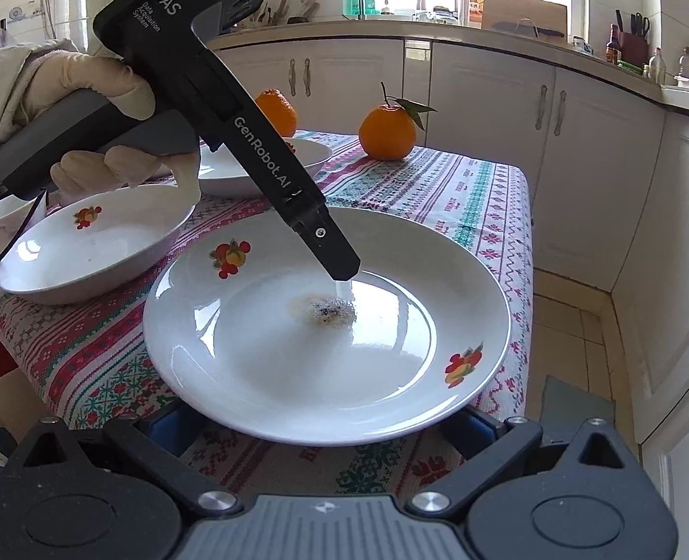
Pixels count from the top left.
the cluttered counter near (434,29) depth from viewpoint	85.7 centimetres
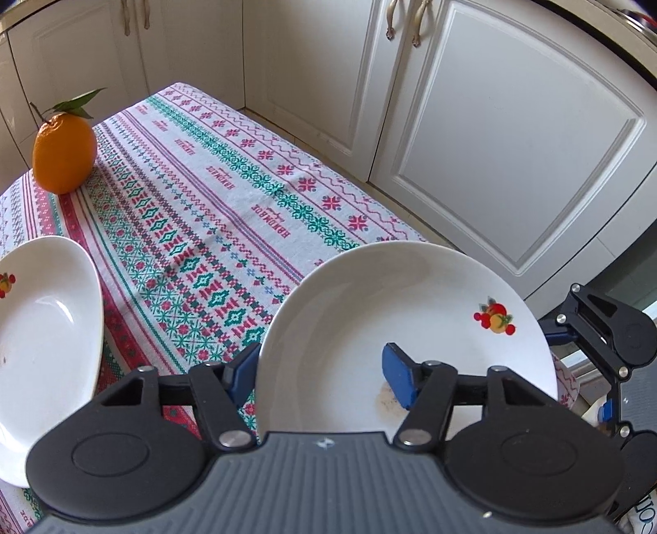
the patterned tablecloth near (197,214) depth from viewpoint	22.5 centimetres
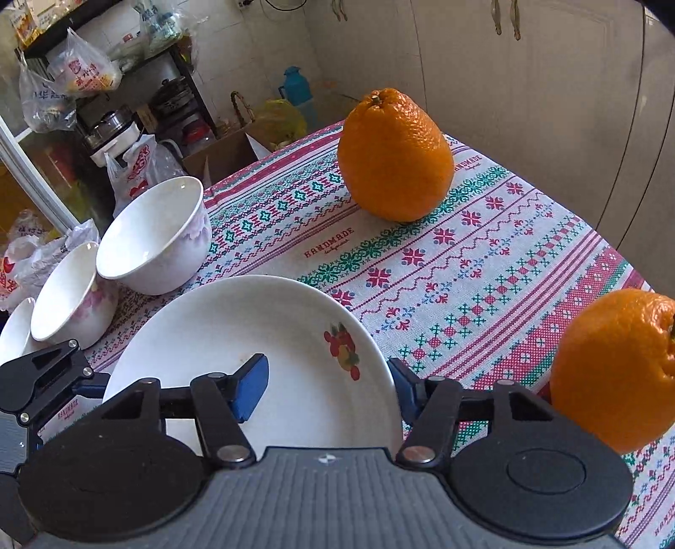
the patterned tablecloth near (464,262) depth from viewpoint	19.3 centimetres
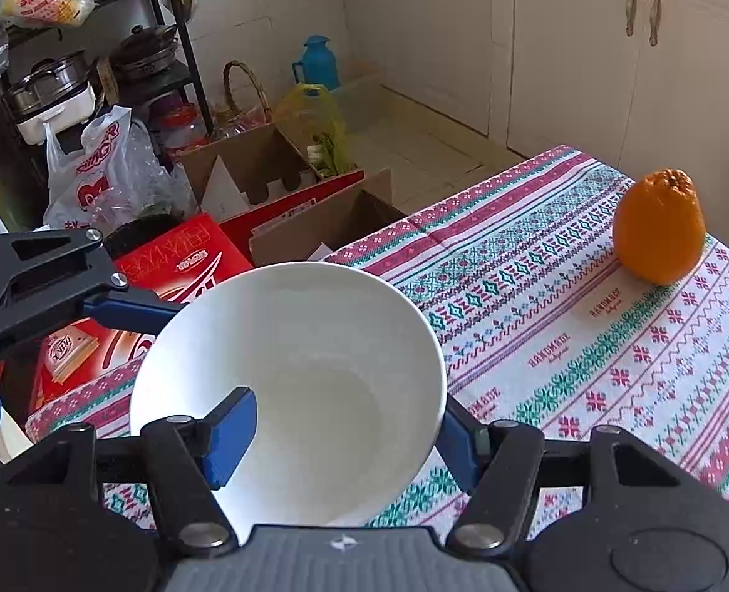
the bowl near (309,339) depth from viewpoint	17.8 centimetres
